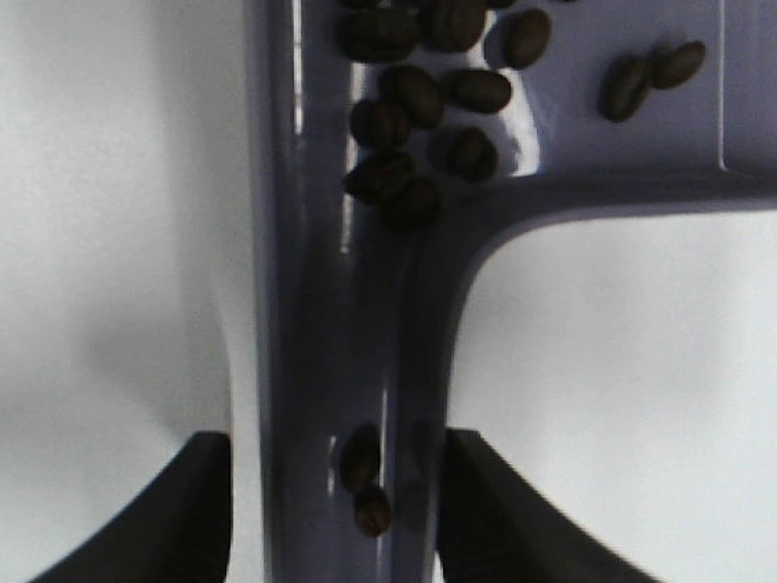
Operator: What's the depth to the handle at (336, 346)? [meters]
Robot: 0.127 meters
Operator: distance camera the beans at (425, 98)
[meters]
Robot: 0.114 meters
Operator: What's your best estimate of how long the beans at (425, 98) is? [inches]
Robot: 0.5 inches
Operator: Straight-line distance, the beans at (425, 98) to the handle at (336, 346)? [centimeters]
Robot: 4.7 centimeters
